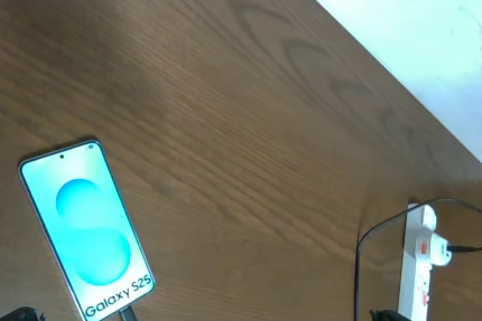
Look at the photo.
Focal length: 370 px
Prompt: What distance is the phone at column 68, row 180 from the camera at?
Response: It's about 11.6 in away.

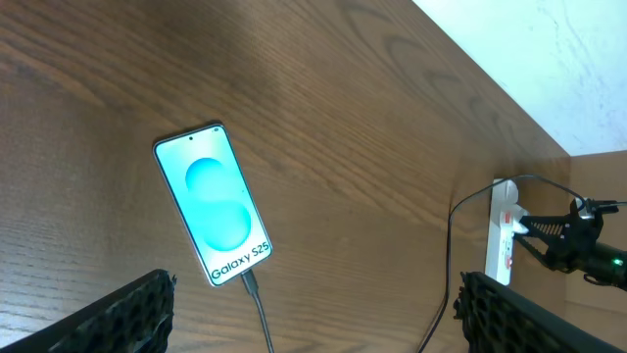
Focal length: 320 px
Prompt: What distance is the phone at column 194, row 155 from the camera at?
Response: It's about 11.6 in away.

